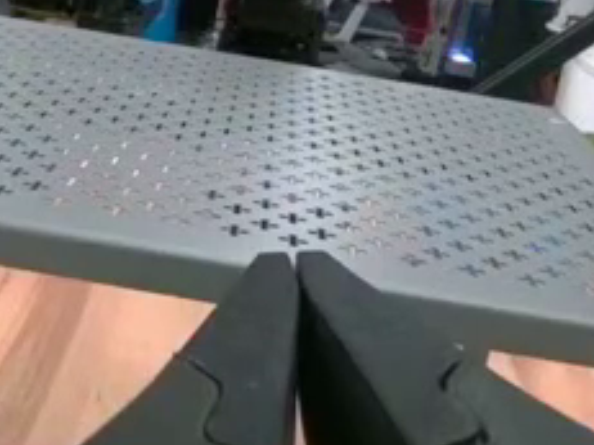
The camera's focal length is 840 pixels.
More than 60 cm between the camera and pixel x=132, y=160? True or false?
false
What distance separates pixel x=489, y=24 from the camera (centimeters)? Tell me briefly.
I'd estimate 355.4 cm.
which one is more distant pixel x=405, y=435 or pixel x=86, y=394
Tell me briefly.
Looks like pixel x=86, y=394.
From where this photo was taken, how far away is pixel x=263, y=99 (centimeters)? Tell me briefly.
It's 34.4 cm away.
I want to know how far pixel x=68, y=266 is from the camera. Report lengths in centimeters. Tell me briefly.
Its depth is about 20.8 cm.
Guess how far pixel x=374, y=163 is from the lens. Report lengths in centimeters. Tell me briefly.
The depth is 29.7 cm.
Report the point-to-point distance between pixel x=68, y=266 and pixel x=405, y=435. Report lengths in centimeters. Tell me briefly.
Best guess: 15.7 cm.
